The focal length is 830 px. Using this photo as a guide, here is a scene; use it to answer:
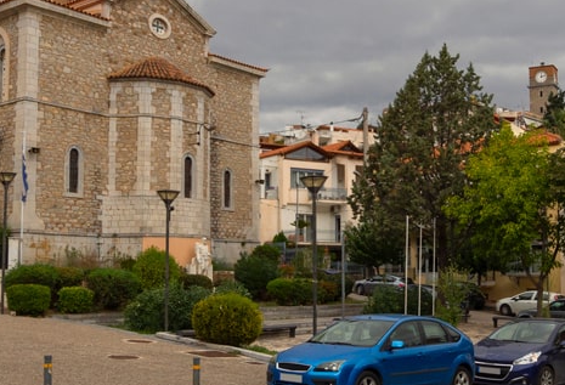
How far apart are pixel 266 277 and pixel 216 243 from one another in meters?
6.20

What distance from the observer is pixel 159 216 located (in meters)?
32.6

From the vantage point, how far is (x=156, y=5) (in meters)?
35.6

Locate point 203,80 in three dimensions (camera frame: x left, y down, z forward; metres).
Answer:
(3.55, -5.06, 37.64)

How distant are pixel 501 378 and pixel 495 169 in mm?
18058

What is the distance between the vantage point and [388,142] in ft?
123

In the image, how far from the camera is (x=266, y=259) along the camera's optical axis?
33127mm

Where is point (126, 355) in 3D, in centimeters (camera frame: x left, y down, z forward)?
(326, 342, 1770)

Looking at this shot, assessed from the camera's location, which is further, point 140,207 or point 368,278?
point 368,278

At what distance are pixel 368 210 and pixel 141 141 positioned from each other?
11.4 m

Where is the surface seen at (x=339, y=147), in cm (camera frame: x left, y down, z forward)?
(-470, -369, 6801)

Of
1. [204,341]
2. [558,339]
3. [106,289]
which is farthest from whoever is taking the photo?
[106,289]

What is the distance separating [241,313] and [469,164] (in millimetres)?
17398

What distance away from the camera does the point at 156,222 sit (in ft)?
106

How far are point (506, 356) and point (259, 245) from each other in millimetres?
23201

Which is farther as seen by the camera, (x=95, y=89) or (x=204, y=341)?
(x=95, y=89)

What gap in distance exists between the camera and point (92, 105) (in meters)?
33.1

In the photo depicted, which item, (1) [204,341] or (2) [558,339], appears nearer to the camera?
(2) [558,339]

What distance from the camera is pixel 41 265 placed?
1054 inches

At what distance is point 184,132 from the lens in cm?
3342

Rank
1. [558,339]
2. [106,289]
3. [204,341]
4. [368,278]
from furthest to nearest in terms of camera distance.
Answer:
[368,278] → [106,289] → [204,341] → [558,339]

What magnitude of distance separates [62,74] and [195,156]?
6.01 m

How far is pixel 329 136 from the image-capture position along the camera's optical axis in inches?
3076
